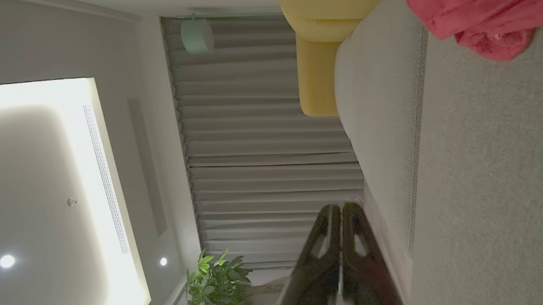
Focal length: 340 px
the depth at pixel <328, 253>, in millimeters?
80mm
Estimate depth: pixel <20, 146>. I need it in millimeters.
2484mm
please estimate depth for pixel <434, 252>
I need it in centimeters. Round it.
30cm
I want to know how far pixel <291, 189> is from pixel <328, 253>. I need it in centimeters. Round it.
390cm
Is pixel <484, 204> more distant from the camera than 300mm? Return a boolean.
false
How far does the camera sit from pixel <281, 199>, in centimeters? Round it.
400cm
